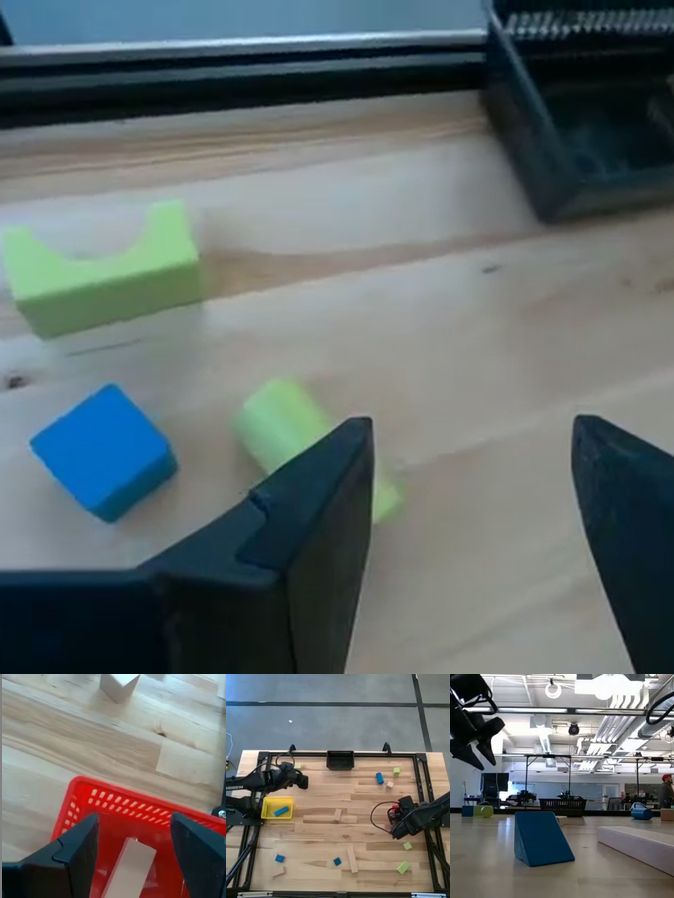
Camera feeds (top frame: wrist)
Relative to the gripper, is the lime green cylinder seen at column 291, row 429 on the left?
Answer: Yes
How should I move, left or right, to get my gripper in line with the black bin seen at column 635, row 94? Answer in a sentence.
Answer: To reach the black bin seen at column 635, row 94, the hand has to go right.
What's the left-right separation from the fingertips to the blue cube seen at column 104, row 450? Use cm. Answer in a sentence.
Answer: The lateral offset of the blue cube seen at column 104, row 450 from the gripper fingertips is 11.1cm left.
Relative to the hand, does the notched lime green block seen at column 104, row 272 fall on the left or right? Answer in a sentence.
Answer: To line up with the notched lime green block seen at column 104, row 272, the gripper must shift left.
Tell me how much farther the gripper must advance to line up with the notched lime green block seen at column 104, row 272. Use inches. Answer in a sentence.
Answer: The forward offset of the notched lime green block seen at column 104, row 272 from the gripper's fingertips along the tool axis is 4.3in.
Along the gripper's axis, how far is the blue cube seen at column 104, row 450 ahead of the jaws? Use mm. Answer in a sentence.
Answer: The forward offset of the blue cube seen at column 104, row 450 from the gripper's fingertips along the tool axis is 68mm.
